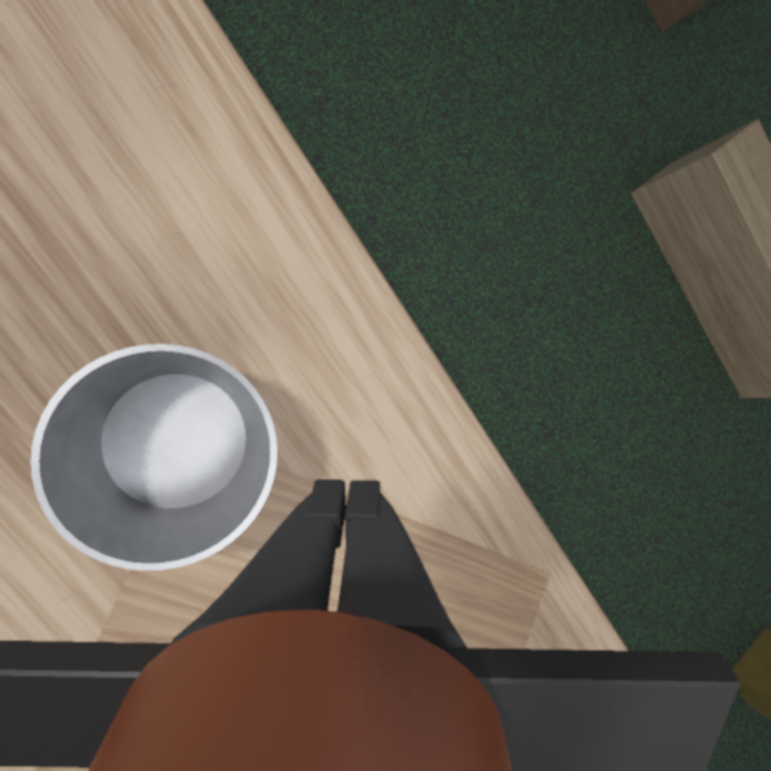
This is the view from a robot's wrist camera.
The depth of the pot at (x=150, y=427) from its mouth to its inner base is 87 mm.
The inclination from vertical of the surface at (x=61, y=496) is 1 deg.
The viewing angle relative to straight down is 18 deg.
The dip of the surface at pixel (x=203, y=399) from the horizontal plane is 0 deg.
